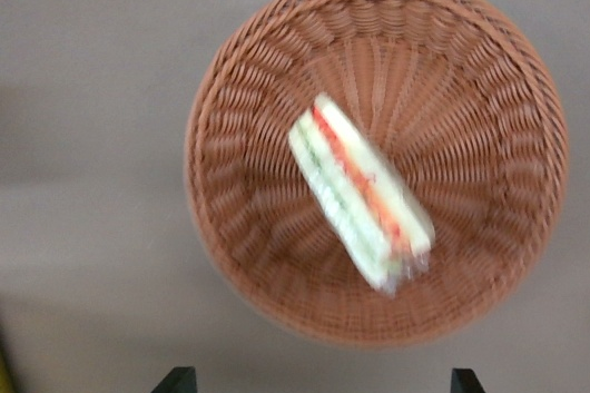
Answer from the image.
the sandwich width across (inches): 2.2
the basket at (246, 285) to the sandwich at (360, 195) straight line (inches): 5.4
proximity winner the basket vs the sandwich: sandwich
